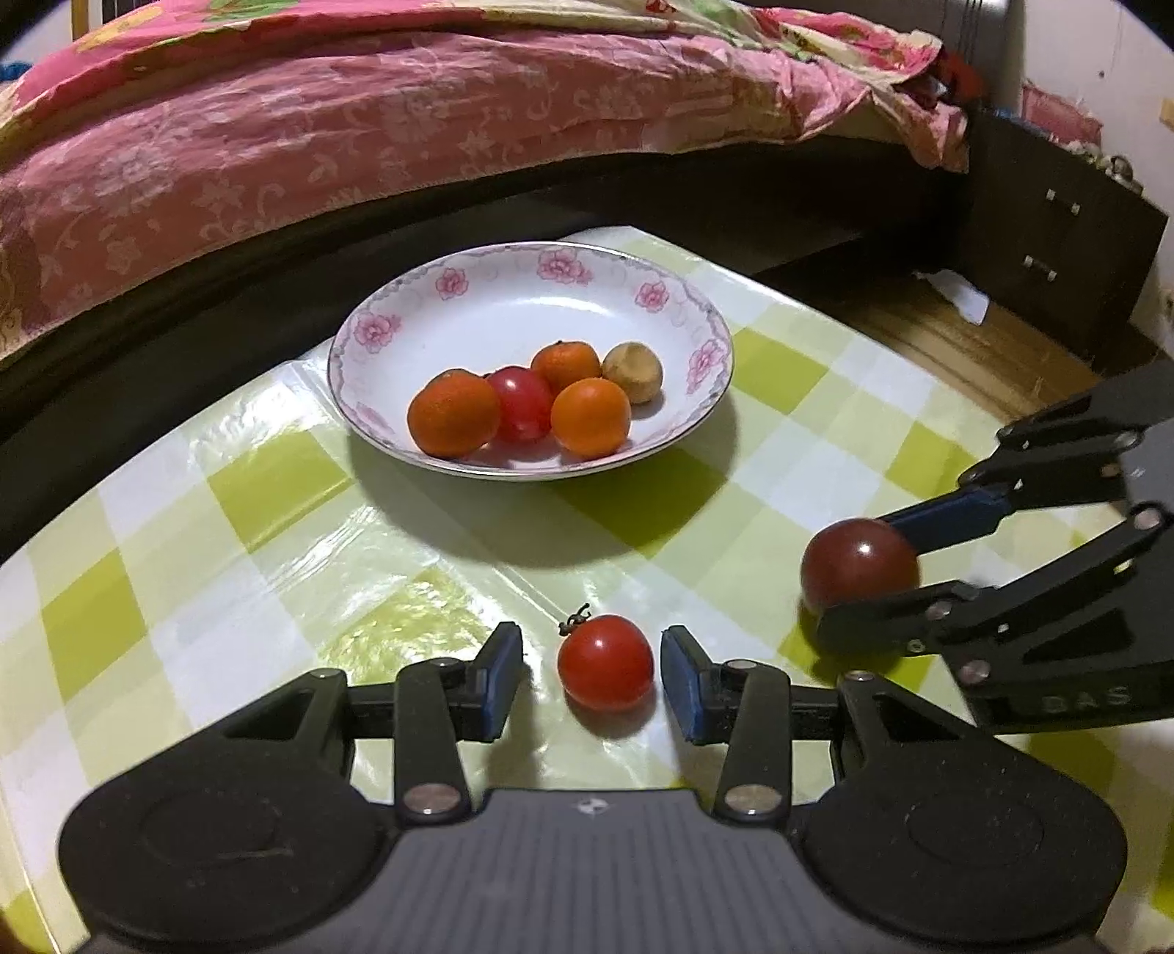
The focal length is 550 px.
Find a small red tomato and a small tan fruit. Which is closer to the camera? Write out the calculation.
Small red tomato: pixel (605, 663), depth ≈ 15.3 cm
Small tan fruit: pixel (632, 373), depth ≈ 22.7 cm
Comparison: 15.3 < 22.7
Answer: small red tomato
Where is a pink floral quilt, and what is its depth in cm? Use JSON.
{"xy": [366, 132], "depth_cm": 23.3}
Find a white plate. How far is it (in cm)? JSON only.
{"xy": [513, 293], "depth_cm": 29.3}
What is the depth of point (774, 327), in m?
0.303
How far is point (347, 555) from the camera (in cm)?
19.5
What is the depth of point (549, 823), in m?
0.054
